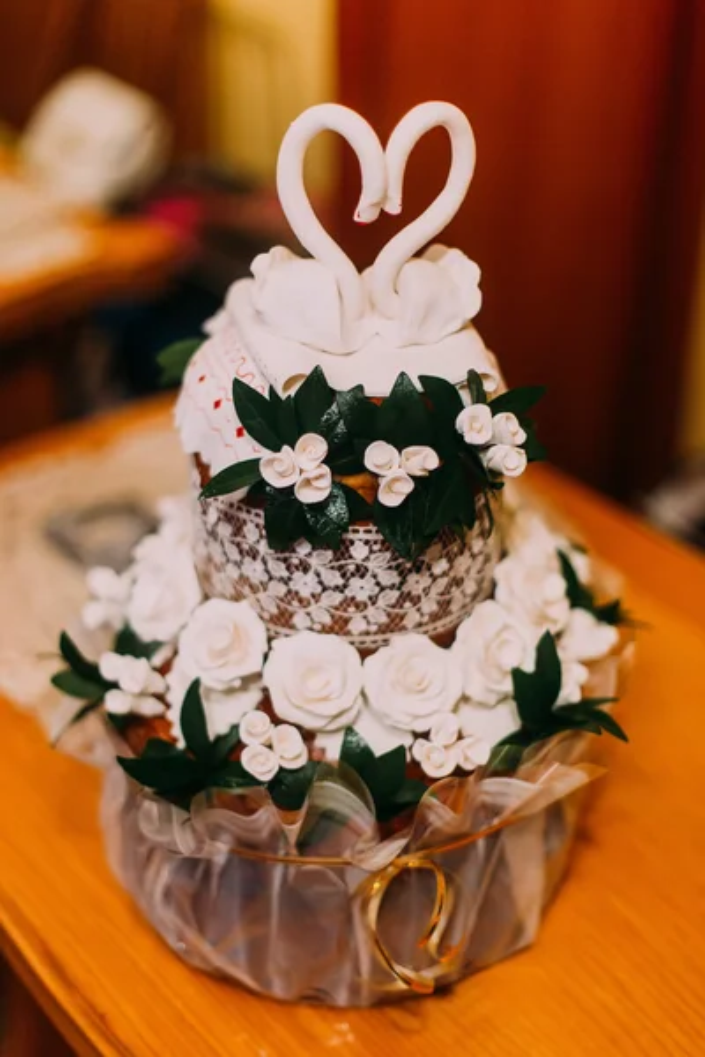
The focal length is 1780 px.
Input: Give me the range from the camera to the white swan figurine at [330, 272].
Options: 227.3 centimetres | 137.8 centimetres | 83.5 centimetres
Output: 83.5 centimetres
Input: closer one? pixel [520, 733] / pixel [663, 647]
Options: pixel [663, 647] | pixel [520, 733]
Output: pixel [520, 733]
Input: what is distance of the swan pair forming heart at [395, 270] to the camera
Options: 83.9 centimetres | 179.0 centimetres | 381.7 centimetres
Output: 83.9 centimetres
